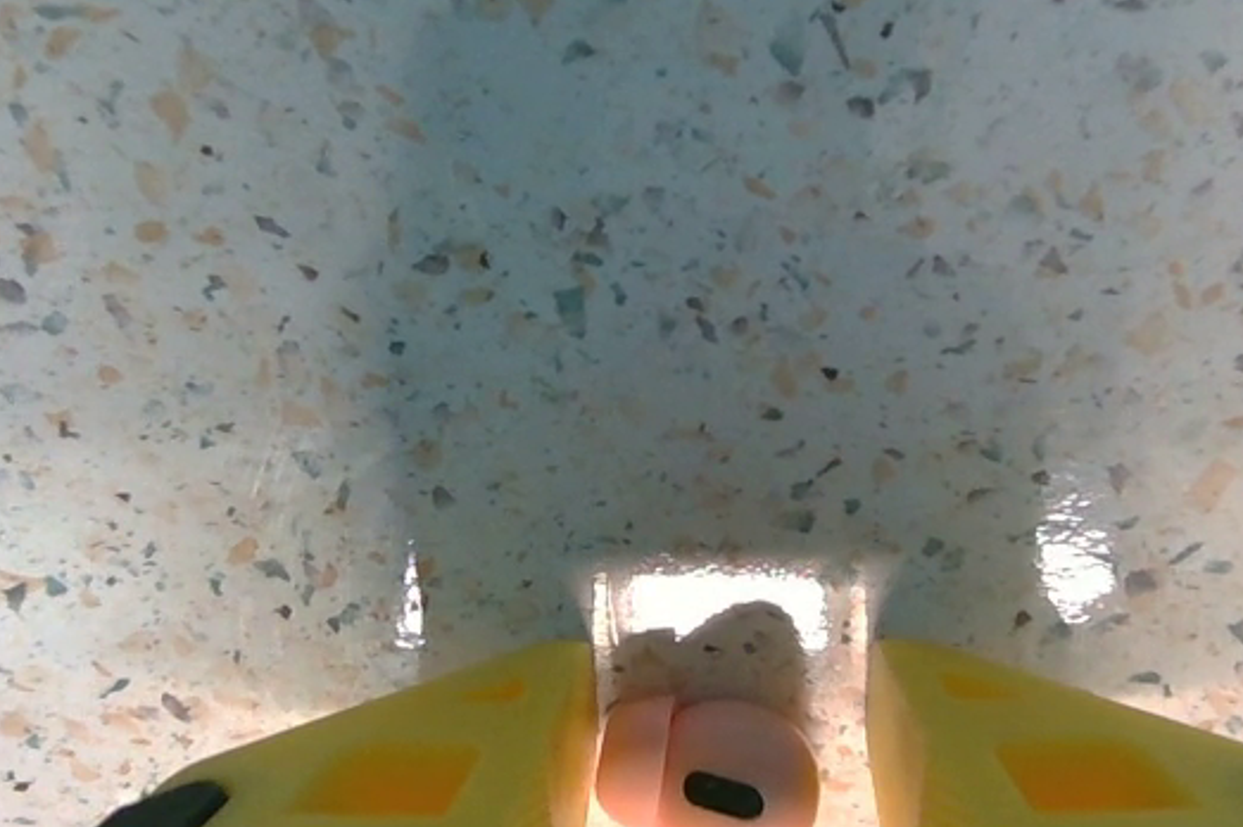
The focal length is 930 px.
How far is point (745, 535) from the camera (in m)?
0.09
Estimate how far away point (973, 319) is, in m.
0.08
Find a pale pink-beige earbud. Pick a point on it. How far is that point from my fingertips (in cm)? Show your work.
Where the fingertips would meet: pixel (730, 685), depth ≈ 9.3 cm
Pale pink-beige earbud: pixel (716, 780), depth ≈ 8.4 cm
Ahead = object depth - fingertip depth = 8.4 - 9.3 = -0.9 cm
Right of the fingertips ≈ -0.1 cm
Down from the fingertips ≈ 0.5 cm
Total distance = sqrt(ahead^2 + right^2 + down^2) = sqrt((-0.9)^2 + (-0.1)^2 + 0.5^2) = 1.0 cm
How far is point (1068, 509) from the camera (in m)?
0.09
